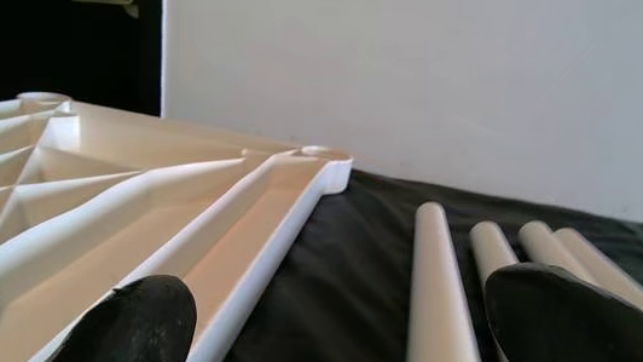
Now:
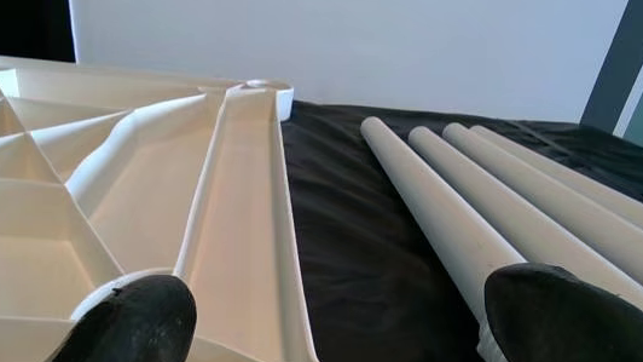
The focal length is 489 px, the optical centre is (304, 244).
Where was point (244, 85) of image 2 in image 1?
[297, 151]
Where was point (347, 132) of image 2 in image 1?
[400, 216]
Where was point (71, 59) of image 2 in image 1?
[157, 113]
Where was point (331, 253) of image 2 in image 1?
out of view
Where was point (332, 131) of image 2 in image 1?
[382, 212]
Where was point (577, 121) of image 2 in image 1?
out of view
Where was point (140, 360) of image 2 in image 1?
on the gripper
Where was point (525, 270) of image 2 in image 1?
on the gripper
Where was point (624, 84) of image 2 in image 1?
out of view
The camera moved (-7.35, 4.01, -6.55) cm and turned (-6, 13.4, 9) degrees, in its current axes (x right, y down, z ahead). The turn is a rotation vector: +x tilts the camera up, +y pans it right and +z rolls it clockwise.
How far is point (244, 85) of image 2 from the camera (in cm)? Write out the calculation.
Match in image 1: (297, 151)
Lens distortion: small
With the camera's turn undone = (297, 151) rotated by (6, -13.4, -9) degrees = (159, 104)
Shift in x = 159 - 244 = -85 px
Pixels from centre = 159 - 304 = -145 px
Depth = (focal length * move right - pixels from centre * move ahead) / shift = (489 * (-7.35) - (-145) * (-6.55)) / (-85) = (-3594.15 - 949.75) / (-85) = -4543.9 / (-85) = 53.5 cm
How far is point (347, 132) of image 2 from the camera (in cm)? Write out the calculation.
Match in image 1: (400, 216)
Lens distortion: small
With the camera's turn undone = (400, 216) rotated by (6, -13.4, -9) degrees = (276, 159)
Shift in x = 276 - 347 = -71 px
Pixels from centre = 276 - 304 = -28 px
Depth = (focal length * move right - pixels from centre * move ahead) / shift = (489 * (-7.35) - (-28) * (-6.55)) / (-71) = (-3594.15 - 183.4) / (-71) = -3777.55 / (-71) = 53.2 cm
